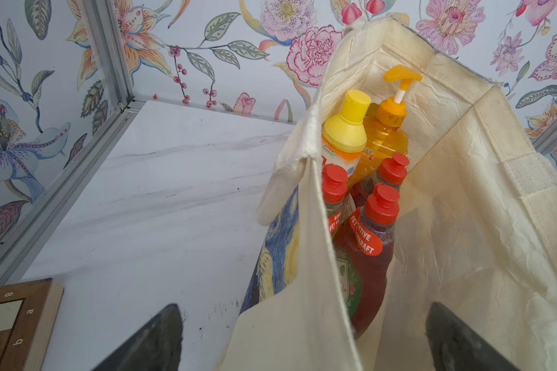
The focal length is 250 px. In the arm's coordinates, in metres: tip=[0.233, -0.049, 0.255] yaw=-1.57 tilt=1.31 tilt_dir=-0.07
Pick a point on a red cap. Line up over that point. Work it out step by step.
Red cap: at (381, 205)
Where the gripper would land: below the image
Error right in the image ≈ 0.080 m
Error up in the image ≈ 0.110 m
Image right, in the arm's axes = (cos(yaw), sin(yaw)) = (cos(-1.57), sin(-1.57)) = (0.001, -1.000)
Image up, in the arm's axes = (-sin(yaw), cos(yaw)) = (1.000, 0.001)
Move = error right × image right + error up × image up = 0.080 × (0.001, -1.000) + 0.110 × (1.000, 0.001) = (0.110, -0.080) m
New position = tip + move = (0.233, -0.049) + (0.110, -0.080) = (0.343, -0.129) m
Length of the move = √(0.110² + (-0.080)²) = 0.136 m
Already lined up (within 0.02 m)? 0.136 ≥ 0.02, so no
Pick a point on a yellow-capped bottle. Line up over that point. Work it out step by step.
Yellow-capped bottle: at (386, 139)
Where the gripper would land: below the image
Error right in the image ≈ 0.121 m
Error up in the image ≈ 0.230 m
Image right, in the arm's axes = (cos(yaw), sin(yaw)) = (cos(-1.57), sin(-1.57)) = (0.001, -1.000)
Image up, in the arm's axes = (-sin(yaw), cos(yaw)) = (1.000, 0.001)
Move = error right × image right + error up × image up = 0.121 × (0.001, -1.000) + 0.230 × (1.000, 0.001) = (0.230, -0.121) m
New position = tip + move = (0.233, -0.049) + (0.230, -0.121) = (0.463, -0.170) m
Length of the move = √(0.230² + (-0.121)²) = 0.260 m
Already lined up (within 0.02 m)? 0.260 ≥ 0.02, so no
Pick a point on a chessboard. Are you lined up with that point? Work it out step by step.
Chessboard: at (20, 325)
Where the gripper would land: below the image
Error right in the image ≈ -0.229 m
Error up in the image ≈ 0.051 m
Image right, in the arm's axes = (cos(yaw), sin(yaw)) = (cos(-1.57), sin(-1.57)) = (0.001, -1.000)
Image up, in the arm's axes = (-sin(yaw), cos(yaw)) = (1.000, 0.001)
Move = error right × image right + error up × image up = -0.229 × (0.001, -1.000) + 0.051 × (1.000, 0.001) = (0.051, 0.229) m
New position = tip + move = (0.233, -0.049) + (0.051, 0.229) = (0.284, 0.180) m
Length of the move = √(0.051² + 0.229²) = 0.235 m
Lined up (within 0.02 m)? 0.235 ≥ 0.02, so no
